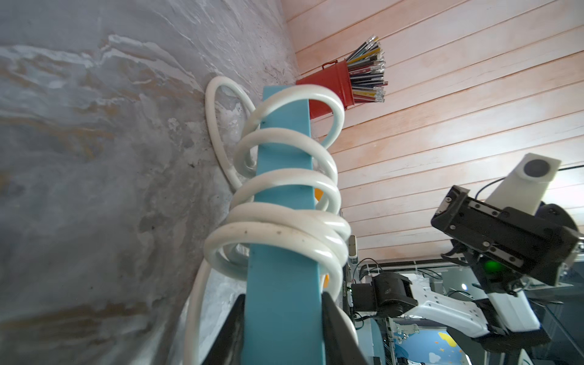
The distance from the camera to point (464, 160) is 63.2 centimetres.
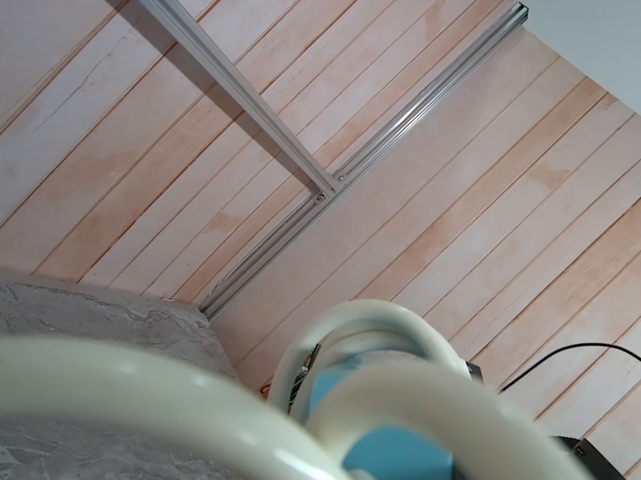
The distance from the camera to point (522, 338) is 65.9 centimetres.
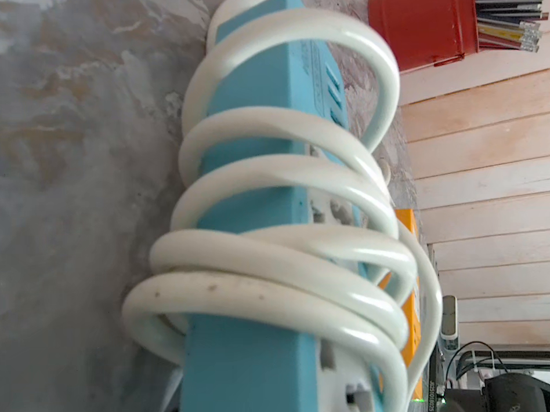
The distance from the camera to point (75, 109) is 10.6 centimetres.
